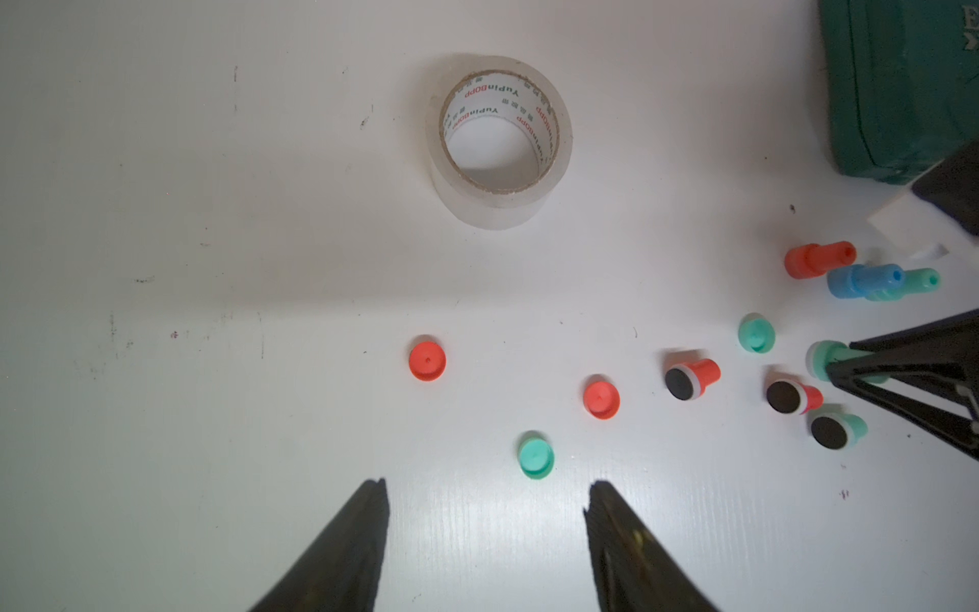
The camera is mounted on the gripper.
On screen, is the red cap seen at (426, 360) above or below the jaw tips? above
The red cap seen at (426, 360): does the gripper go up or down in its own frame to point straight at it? down
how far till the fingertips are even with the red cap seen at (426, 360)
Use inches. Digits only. 5.6
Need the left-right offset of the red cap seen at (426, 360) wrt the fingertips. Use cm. 4.5 left
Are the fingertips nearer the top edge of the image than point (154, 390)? no
